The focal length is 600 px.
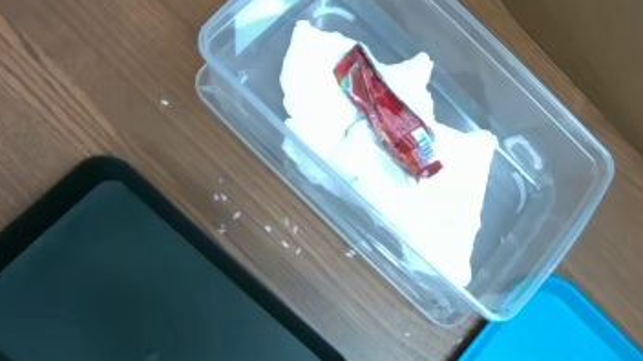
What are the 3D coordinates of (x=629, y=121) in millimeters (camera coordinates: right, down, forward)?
(330, -64, 602)

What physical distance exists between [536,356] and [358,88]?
0.30m

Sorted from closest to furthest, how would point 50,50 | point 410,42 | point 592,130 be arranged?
point 50,50 < point 410,42 < point 592,130

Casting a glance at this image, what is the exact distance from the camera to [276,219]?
0.53 metres

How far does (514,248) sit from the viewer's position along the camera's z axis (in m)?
0.55

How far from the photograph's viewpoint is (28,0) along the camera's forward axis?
533 millimetres

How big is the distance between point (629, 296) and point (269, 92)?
41.3 centimetres

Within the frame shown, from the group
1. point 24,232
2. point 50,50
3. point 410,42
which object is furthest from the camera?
point 410,42

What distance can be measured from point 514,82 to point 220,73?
24.5 centimetres

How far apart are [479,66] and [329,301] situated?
0.25m

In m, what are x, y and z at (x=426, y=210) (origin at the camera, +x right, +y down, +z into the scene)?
(0.097, 0.028, 0.533)

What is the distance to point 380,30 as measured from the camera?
574mm

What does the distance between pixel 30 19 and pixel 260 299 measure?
30.0 cm

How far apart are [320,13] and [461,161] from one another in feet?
0.63

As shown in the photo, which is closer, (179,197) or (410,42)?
(179,197)

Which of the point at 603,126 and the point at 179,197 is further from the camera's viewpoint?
the point at 603,126

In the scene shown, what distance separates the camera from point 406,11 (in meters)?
0.54

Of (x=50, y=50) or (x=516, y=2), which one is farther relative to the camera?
(x=516, y=2)

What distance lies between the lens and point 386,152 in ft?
1.76

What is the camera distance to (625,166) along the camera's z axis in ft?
2.00

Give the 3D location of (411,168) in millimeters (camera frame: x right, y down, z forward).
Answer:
(81, -10, 521)

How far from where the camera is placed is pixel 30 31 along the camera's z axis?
527mm

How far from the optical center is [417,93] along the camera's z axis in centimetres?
55.8
